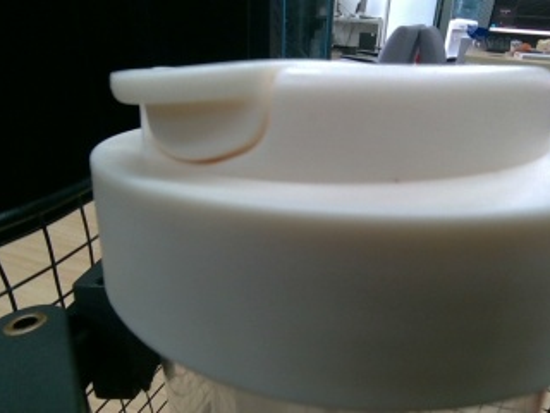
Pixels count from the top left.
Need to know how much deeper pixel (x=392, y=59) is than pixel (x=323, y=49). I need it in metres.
1.33

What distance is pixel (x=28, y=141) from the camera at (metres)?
1.06

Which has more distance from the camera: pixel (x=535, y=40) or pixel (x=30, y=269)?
pixel (x=535, y=40)

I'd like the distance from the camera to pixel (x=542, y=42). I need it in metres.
1.24

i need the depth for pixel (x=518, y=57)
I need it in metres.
1.19

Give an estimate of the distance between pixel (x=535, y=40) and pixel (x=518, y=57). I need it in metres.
0.20

